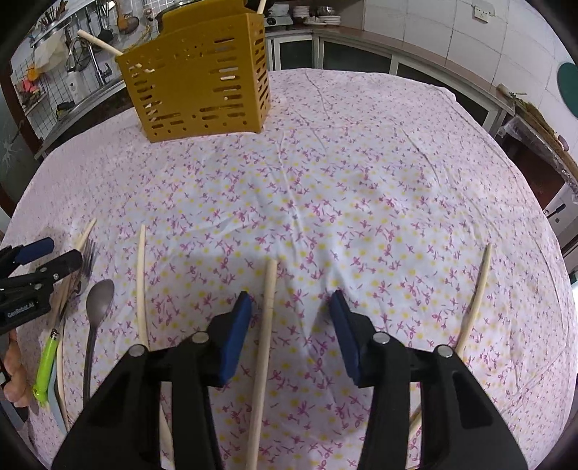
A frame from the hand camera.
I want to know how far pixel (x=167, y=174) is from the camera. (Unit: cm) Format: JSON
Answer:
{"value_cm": 19.0}
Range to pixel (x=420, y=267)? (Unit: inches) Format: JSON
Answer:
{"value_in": 5.2}
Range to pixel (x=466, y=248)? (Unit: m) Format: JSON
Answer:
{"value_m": 0.136}
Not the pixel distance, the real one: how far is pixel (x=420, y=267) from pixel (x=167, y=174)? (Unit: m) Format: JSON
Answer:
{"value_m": 0.233}
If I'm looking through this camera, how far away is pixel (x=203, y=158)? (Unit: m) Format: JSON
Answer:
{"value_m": 0.198}
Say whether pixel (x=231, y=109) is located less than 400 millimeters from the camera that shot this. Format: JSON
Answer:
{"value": true}
